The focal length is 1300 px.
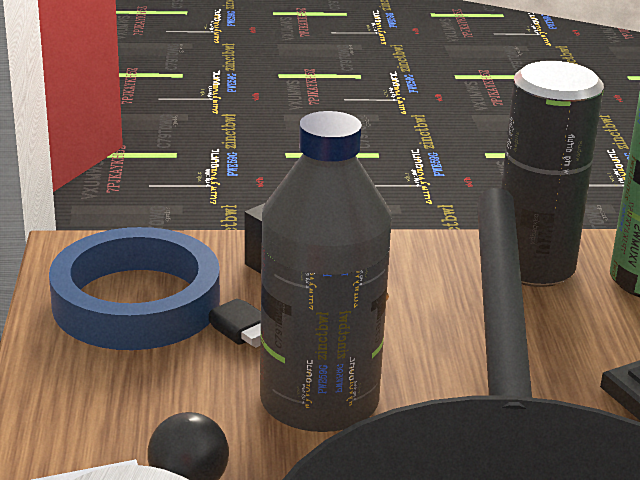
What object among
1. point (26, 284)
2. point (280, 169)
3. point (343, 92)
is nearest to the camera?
point (26, 284)

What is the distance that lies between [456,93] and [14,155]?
1.22 m

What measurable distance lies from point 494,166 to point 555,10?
854 millimetres

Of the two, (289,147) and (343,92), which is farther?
(343,92)

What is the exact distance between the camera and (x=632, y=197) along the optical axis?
78.5 cm

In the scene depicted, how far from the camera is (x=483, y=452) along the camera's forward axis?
0.64 m

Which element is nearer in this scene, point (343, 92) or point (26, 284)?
point (26, 284)

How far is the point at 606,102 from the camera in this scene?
270.3cm

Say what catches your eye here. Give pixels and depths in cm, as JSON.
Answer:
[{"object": "plug", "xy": [237, 322], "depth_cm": 75.2}, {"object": "ball", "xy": [189, 447], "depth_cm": 61.6}]

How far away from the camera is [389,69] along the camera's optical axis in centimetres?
282.0

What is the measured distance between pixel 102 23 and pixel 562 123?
1642 millimetres

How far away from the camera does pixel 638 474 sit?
2.042 feet

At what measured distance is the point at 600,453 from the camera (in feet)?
2.07

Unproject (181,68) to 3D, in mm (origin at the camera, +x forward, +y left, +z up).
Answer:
(2787, 297, 368)

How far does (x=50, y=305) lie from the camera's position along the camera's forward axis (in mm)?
781

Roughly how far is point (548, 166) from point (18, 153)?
3.645 feet

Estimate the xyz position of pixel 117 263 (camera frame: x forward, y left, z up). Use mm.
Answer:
(813, 127, -15)

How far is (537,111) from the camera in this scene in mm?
757
